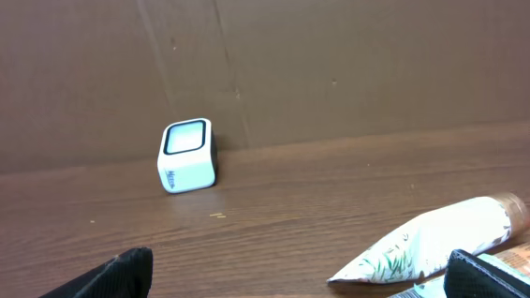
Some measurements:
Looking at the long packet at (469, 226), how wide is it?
6 centimetres
